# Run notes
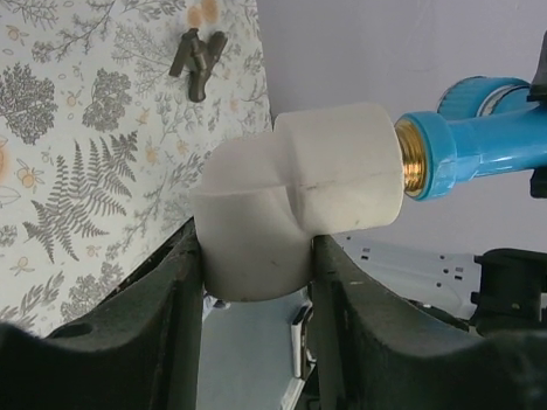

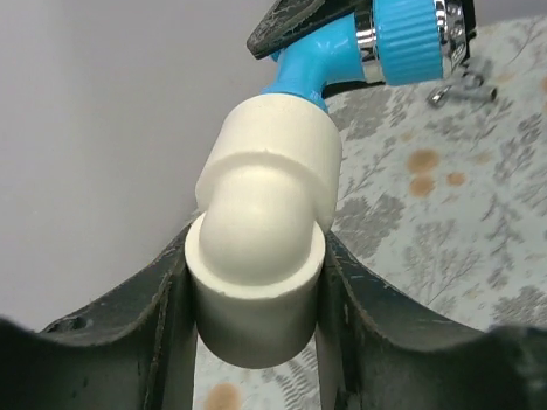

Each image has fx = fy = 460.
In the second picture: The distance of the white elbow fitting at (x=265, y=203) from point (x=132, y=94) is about 60 cm.
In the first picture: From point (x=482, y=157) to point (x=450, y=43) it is 62 cm.
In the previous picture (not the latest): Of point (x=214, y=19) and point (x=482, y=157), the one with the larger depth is point (x=214, y=19).
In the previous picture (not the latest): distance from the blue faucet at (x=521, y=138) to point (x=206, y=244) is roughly 10 cm
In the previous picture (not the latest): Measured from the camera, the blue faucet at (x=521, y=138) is 14 cm away.
